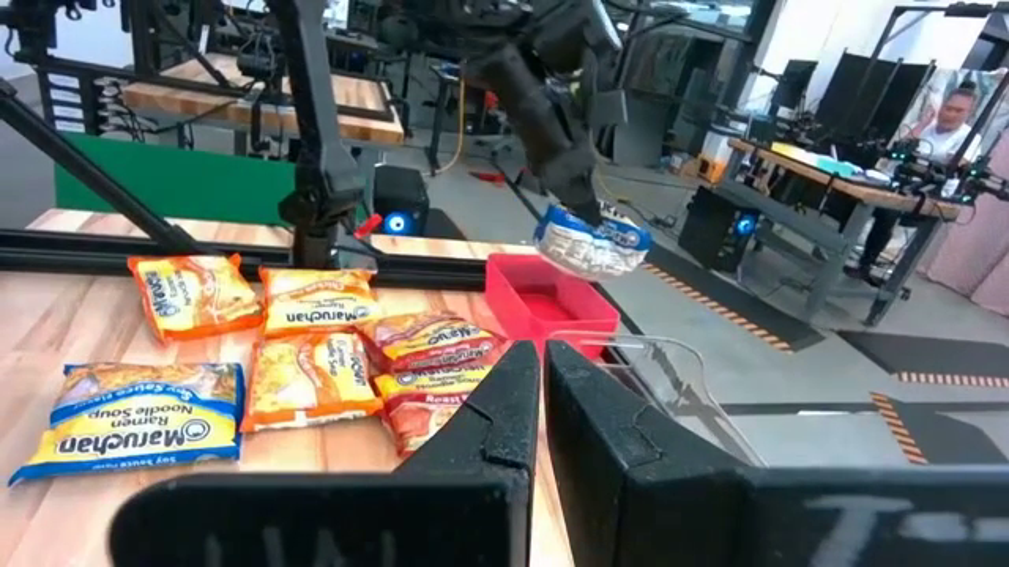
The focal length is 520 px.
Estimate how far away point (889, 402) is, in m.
2.46
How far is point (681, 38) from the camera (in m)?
5.29
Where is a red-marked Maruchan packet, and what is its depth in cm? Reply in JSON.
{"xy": [421, 340], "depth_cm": 56.0}
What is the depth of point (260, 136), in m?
1.58
